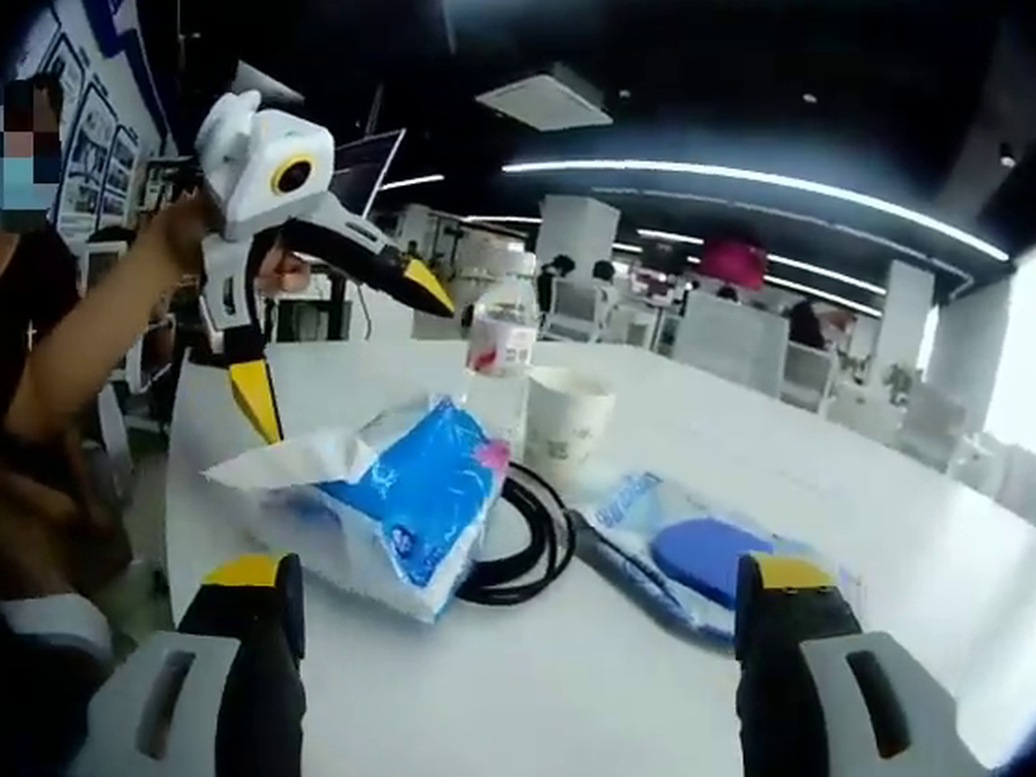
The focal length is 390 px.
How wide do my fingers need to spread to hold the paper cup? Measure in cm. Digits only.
6.1
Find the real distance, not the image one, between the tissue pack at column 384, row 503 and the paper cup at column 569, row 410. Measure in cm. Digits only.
16.4
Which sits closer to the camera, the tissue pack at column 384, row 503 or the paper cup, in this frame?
tissue pack
